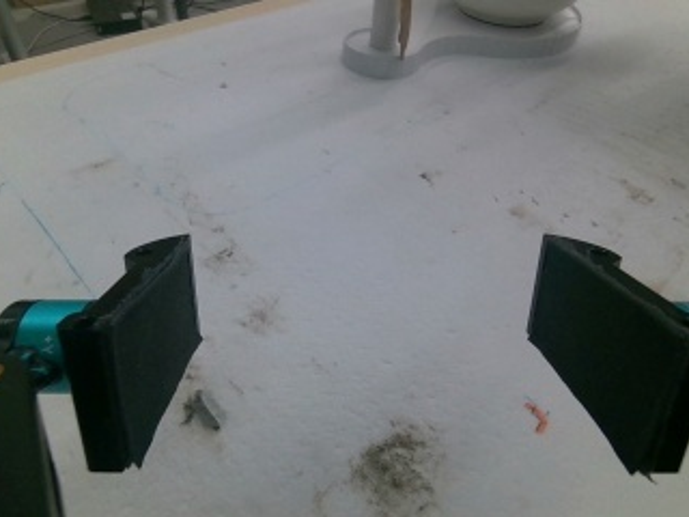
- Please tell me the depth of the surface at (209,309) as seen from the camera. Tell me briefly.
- The estimated depth of the surface at (209,309) from the camera is 7.3 inches.
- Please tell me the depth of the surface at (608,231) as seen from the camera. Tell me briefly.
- The estimated depth of the surface at (608,231) from the camera is 9.5 inches.
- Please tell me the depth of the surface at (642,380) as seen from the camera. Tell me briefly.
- The estimated depth of the surface at (642,380) from the camera is 3.0 inches.
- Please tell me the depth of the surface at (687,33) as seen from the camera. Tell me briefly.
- The estimated depth of the surface at (687,33) from the camera is 18.2 inches.
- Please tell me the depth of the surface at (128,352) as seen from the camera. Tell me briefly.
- The estimated depth of the surface at (128,352) from the camera is 2.8 inches.
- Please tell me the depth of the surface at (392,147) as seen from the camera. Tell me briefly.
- The estimated depth of the surface at (392,147) from the camera is 10.9 inches.
